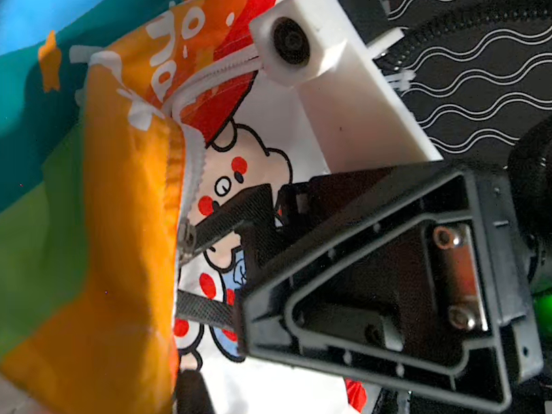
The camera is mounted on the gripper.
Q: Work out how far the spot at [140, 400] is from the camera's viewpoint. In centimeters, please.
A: around 8.7 centimeters
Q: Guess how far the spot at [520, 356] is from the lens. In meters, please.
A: around 0.168 meters
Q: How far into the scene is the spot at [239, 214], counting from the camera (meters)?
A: around 0.212 meters
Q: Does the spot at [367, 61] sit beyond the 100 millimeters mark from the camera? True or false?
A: true
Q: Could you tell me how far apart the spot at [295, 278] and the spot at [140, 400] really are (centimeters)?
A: around 6.0 centimeters
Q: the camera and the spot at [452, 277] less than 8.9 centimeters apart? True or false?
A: false
